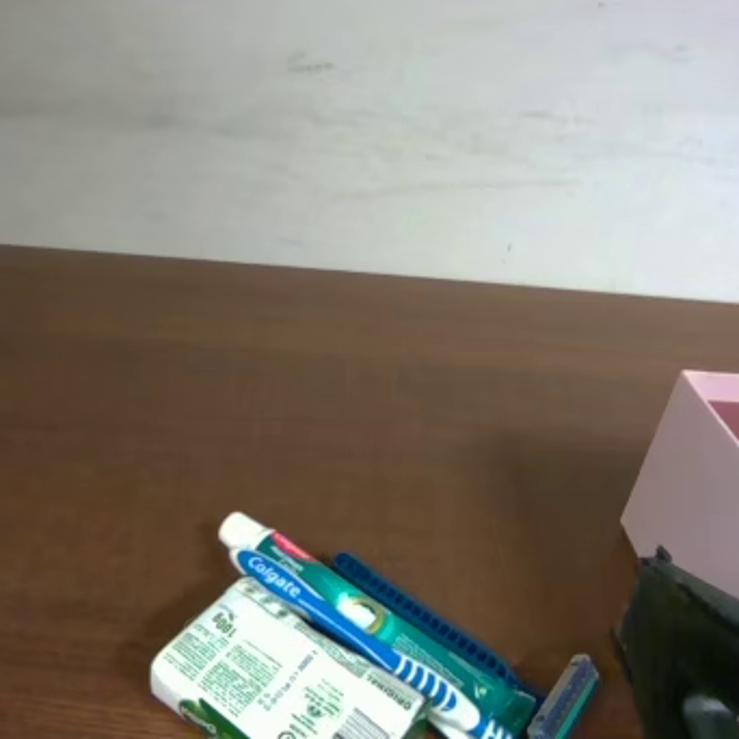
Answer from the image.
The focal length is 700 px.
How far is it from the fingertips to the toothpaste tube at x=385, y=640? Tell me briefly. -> roughly 19.7 cm
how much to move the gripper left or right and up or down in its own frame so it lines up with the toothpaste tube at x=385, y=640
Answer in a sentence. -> Go 3.8 cm right and 14.8 cm down.
